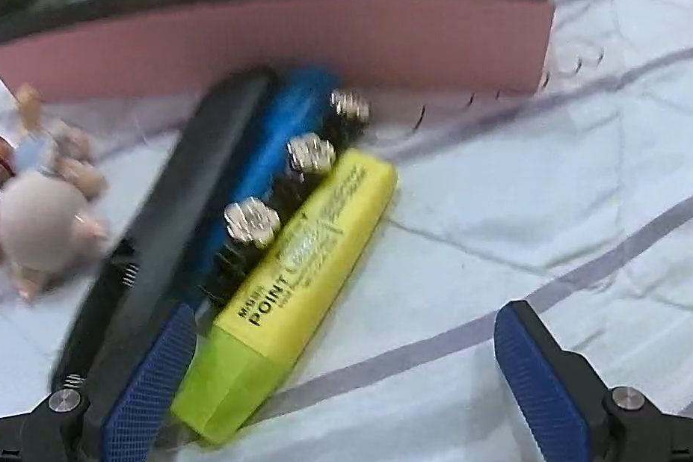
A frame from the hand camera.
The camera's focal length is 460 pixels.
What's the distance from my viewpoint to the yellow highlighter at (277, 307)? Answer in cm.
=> Around 12.5 cm
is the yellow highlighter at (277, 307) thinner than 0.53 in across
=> No
